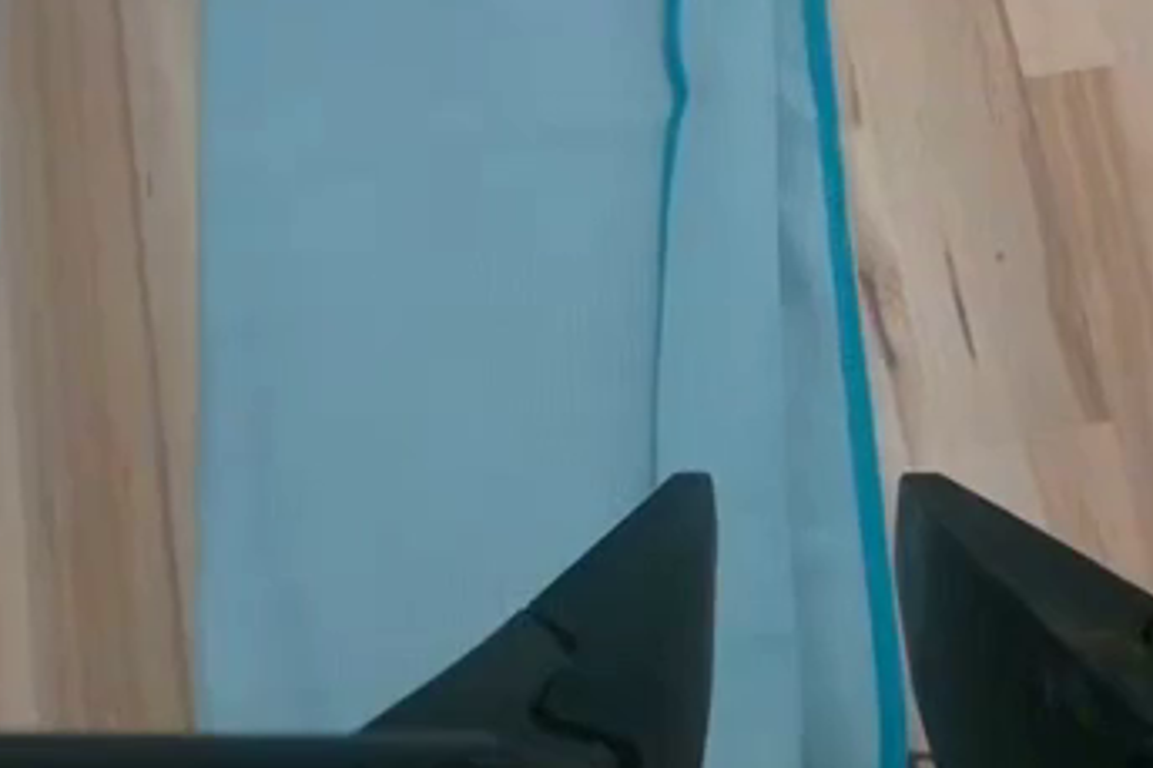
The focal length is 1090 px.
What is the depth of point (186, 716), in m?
0.25
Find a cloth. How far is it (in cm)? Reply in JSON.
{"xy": [531, 256], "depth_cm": 27.1}
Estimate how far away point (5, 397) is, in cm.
26.1
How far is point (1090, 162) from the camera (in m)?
0.28
